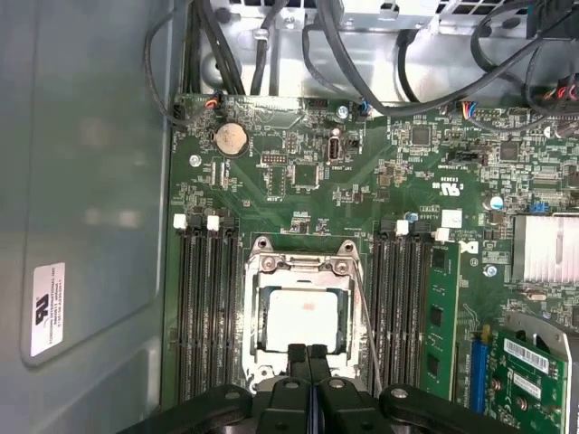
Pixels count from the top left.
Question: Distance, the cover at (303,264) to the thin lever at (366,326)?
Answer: Somewhere around 5.8 centimeters.

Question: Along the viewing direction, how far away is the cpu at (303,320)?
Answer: 22.5 centimeters from the camera.

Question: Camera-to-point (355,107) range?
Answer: 23.2 centimeters from the camera.

